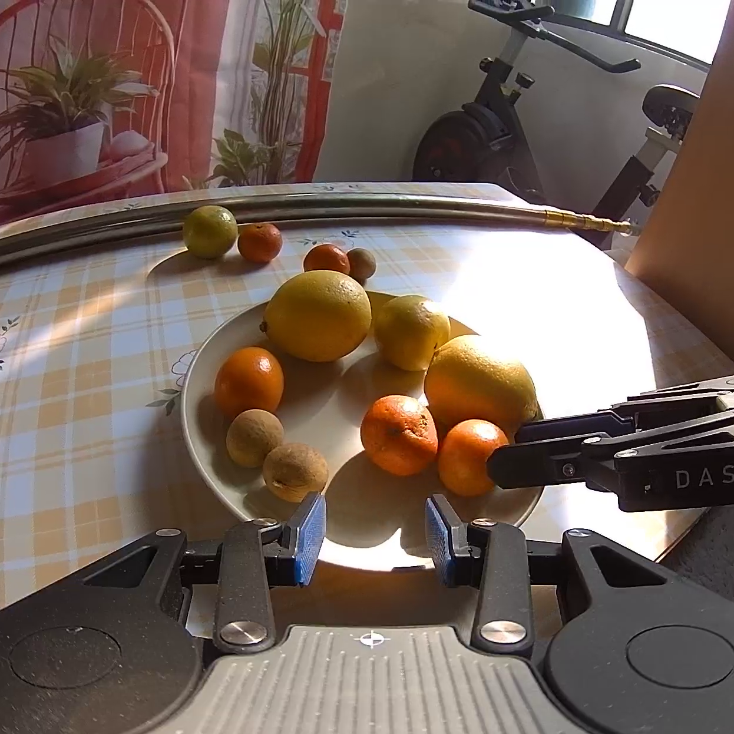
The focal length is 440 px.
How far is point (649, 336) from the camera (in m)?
0.40
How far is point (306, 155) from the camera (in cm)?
100.5
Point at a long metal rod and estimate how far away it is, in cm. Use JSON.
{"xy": [307, 205], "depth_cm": 41.1}
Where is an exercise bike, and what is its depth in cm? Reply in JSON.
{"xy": [480, 142], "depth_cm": 114.5}
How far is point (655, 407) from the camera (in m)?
0.18
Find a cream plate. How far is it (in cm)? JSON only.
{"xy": [376, 509], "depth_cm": 20.4}
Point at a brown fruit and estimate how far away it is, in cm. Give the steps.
Pixel: (294, 469)
Edges: (266, 484), (323, 457)
Span in pixels = √((323 − 266)² + (484 − 457)²) = 63 px
Real span ≈ 2.8 cm
Distance = focal length × real span / span in pixels = 440 × 2.8 / 63 = 19.6 cm
